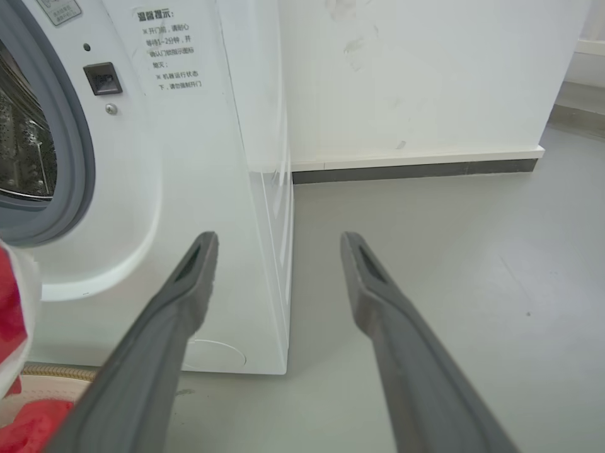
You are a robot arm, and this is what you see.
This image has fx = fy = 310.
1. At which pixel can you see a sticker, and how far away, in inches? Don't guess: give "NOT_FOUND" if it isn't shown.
(x=167, y=49), 7.5 inches
